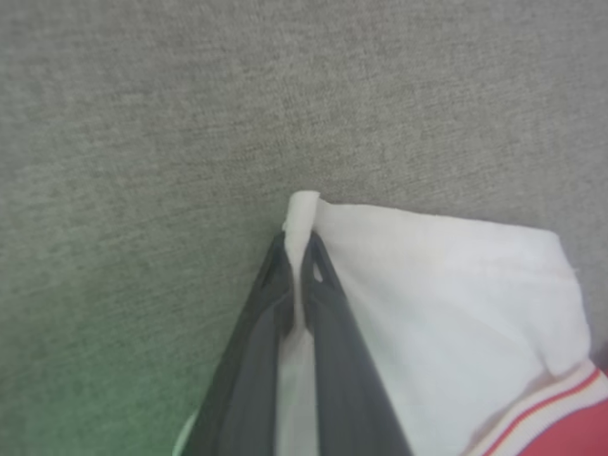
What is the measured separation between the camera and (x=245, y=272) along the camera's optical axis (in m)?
0.09

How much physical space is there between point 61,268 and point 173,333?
0.03 meters

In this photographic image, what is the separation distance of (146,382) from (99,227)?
0.04 meters

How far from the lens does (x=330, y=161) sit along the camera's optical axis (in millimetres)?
87

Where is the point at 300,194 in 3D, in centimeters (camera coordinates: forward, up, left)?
(8.6, 0.9, 0.1)

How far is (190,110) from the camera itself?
0.253 ft

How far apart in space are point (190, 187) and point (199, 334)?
0.04 m

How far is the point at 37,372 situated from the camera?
0.08m

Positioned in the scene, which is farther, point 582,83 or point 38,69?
point 582,83

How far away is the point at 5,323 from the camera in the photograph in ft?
0.24

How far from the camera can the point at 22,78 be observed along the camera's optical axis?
0.225 ft

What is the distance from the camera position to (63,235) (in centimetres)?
7.4

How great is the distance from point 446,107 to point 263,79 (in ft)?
0.19

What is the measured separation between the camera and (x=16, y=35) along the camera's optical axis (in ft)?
0.22

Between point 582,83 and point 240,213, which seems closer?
point 240,213

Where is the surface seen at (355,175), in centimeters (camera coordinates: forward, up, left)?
(8.9, 1.6, -1.5)

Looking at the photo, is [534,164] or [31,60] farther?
[534,164]

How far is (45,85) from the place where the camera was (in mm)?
70

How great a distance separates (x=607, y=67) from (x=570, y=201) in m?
0.06

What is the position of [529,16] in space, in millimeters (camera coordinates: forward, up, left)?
(99, 73, -78)
